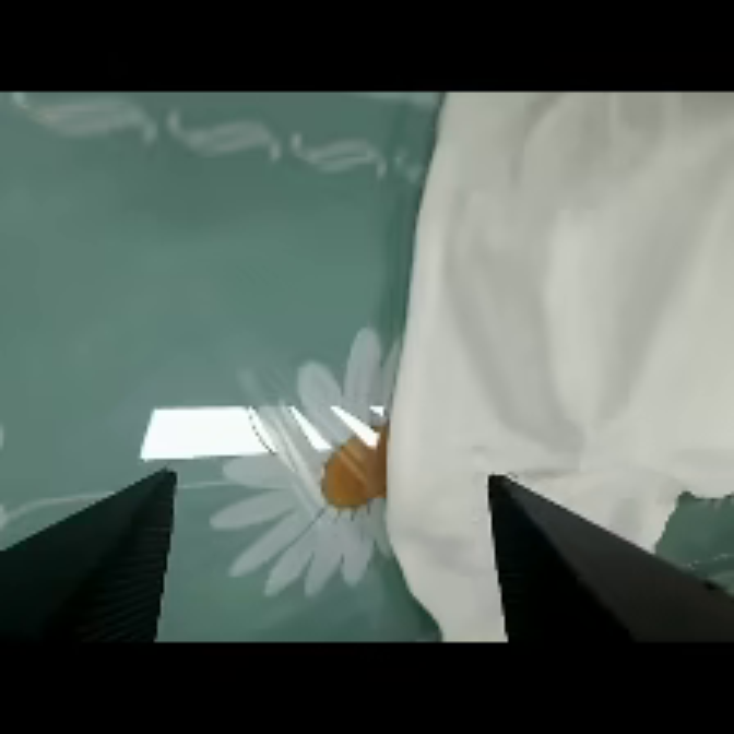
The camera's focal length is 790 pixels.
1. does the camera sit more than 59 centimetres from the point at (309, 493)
No
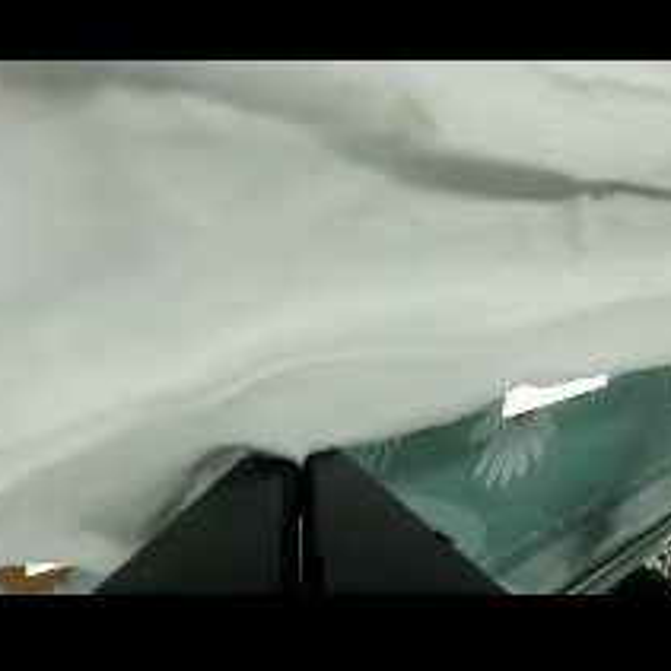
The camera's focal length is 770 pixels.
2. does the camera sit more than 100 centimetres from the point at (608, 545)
No
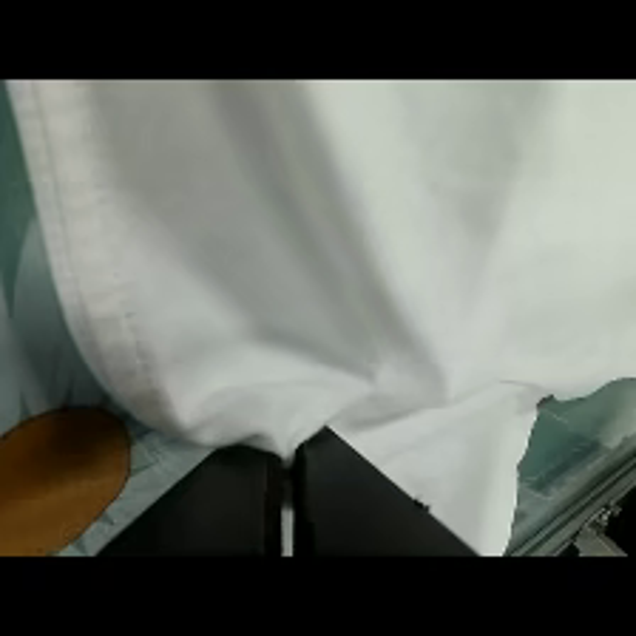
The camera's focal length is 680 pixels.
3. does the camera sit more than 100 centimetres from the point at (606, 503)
No
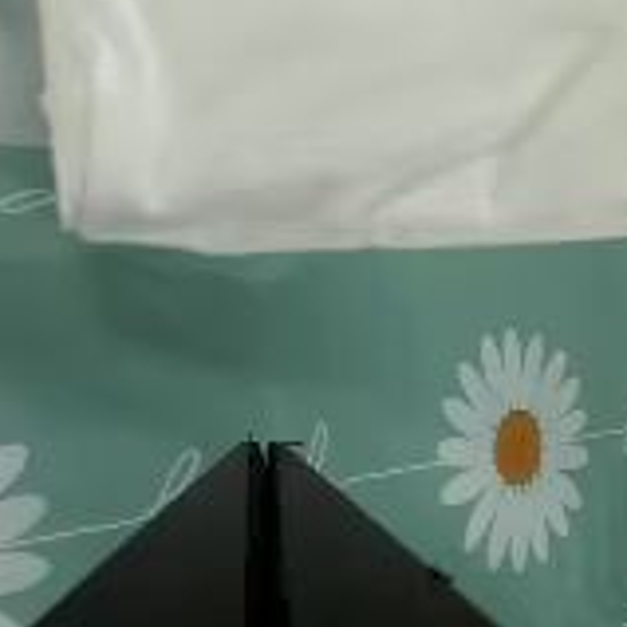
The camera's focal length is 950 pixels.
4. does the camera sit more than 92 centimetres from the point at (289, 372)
No
